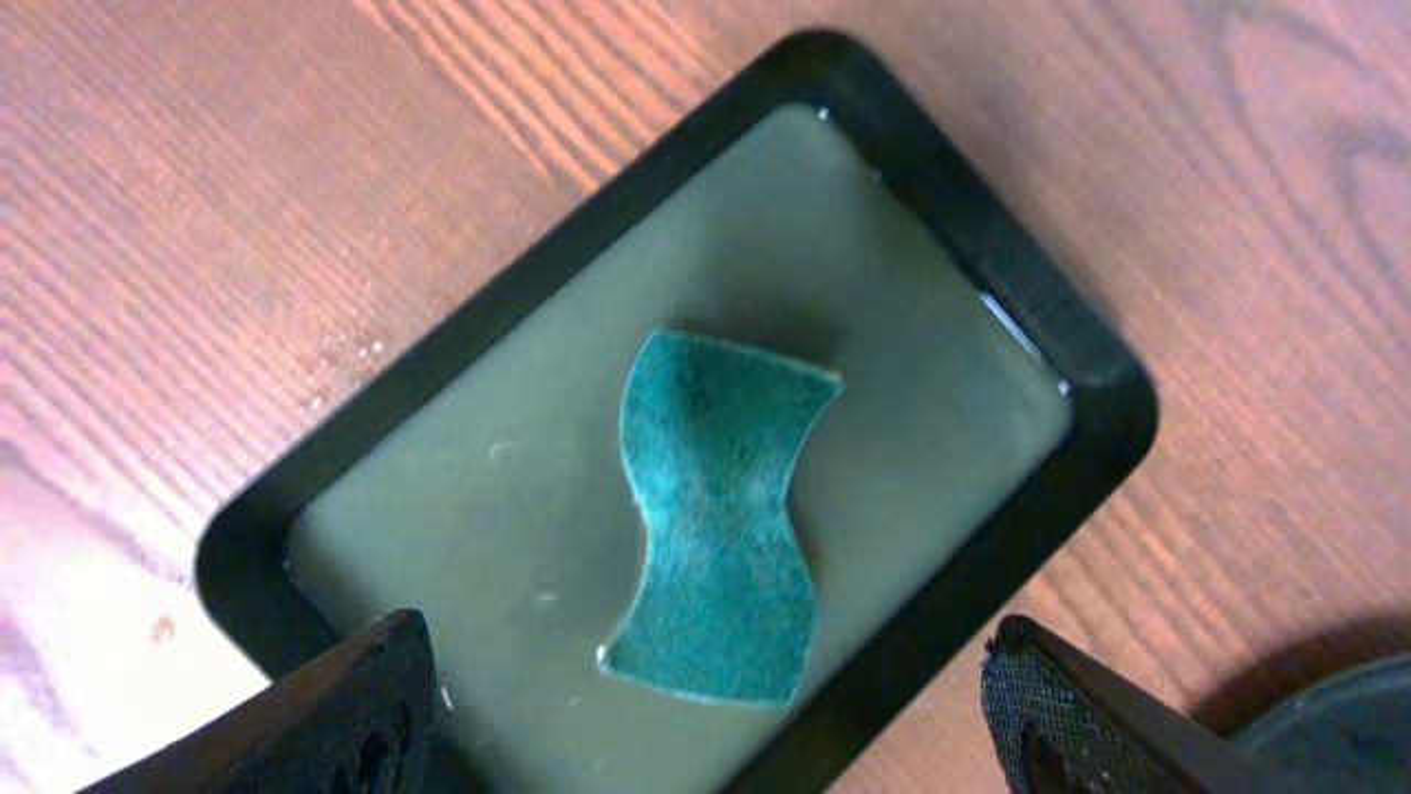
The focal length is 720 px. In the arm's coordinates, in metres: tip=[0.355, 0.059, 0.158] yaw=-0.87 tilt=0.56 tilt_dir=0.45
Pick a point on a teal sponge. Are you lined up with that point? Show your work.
Teal sponge: pixel (717, 519)
Going straight down, the gripper lands at: (641, 535)
Error right in the picture ≈ 0.024 m
Error up in the picture ≈ 0.006 m
Picture right, in the arm's axes = (cos(yaw), sin(yaw)) = (cos(-0.87), sin(-0.87)) = (0.645, -0.764)
Picture up, in the arm's axes = (-sin(yaw), cos(yaw)) = (0.764, 0.645)
Move = error right * picture right + error up * picture up = 0.024 * (0.645, -0.764) + 0.006 * (0.764, 0.645) = (0.020, -0.014) m
Goal = tip + move = (0.355, 0.059) + (0.020, -0.014) = (0.375, 0.045) m
Distance to move = sqrt(0.020^2 + (-0.014)^2) = 0.024 m
Lined up (within 0.02 m)? 0.024 >= 0.02, so no
